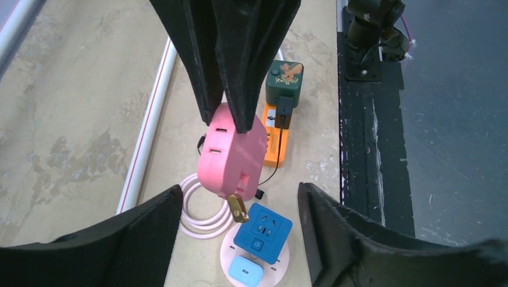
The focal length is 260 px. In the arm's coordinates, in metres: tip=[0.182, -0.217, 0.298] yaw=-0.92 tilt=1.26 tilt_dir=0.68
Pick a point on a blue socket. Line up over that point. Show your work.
Blue socket: at (263, 233)
Going straight down, the gripper lands at: (247, 194)
Gap right in the picture ≈ 0.002 m
Gap up in the picture ≈ -0.007 m
Picture right, in the arm's axes = (cos(yaw), sin(yaw)) = (cos(-0.92), sin(-0.92)) = (0.606, -0.796)
Picture up, in the arm's axes = (-sin(yaw), cos(yaw)) = (0.796, 0.606)
Move = gap right · picture right + gap up · picture up = 0.002 · (0.606, -0.796) + (-0.007) · (0.796, 0.606) = (-0.004, -0.006) m
Goal = tip + move = (0.182, -0.217) + (-0.004, -0.006) = (0.178, -0.223) m
Distance to move = √((-0.004)² + (-0.006)²) = 0.007 m
Lined up before the move (within 0.02 m)? 0.007 < 0.02, so yes
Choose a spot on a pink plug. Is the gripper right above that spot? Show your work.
Pink plug: at (230, 152)
Going straight down, the gripper lands at: (247, 194)
Gap right in the picture ≈ -0.006 m
Gap up in the picture ≈ 0.016 m
Picture right, in the arm's axes = (cos(yaw), sin(yaw)) = (cos(-0.92), sin(-0.92)) = (0.606, -0.796)
Picture up, in the arm's axes = (-sin(yaw), cos(yaw)) = (0.796, 0.606)
Move = gap right · picture right + gap up · picture up = -0.006 · (0.606, -0.796) + 0.016 · (0.796, 0.606) = (0.009, 0.014) m
Goal = tip + move = (0.182, -0.217) + (0.009, 0.014) = (0.191, -0.203) m
Distance to move = √(0.009² + 0.014²) = 0.017 m
Lined up (within 0.02 m)? 0.017 < 0.02, so yes
